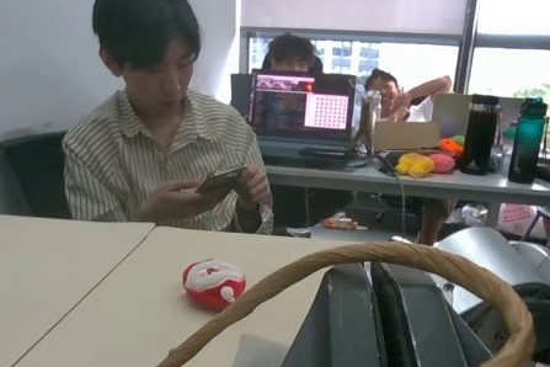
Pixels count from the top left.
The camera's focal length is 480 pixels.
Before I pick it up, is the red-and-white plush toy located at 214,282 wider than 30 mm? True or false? True
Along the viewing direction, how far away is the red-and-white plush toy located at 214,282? Approx. 53.1 cm
